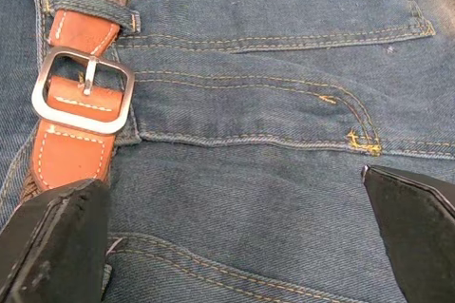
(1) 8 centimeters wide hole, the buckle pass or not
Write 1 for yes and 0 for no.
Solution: 1
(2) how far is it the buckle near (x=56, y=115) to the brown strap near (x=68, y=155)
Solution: approx 1.6 centimeters
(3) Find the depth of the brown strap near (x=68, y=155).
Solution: 13.9 centimeters from the camera.
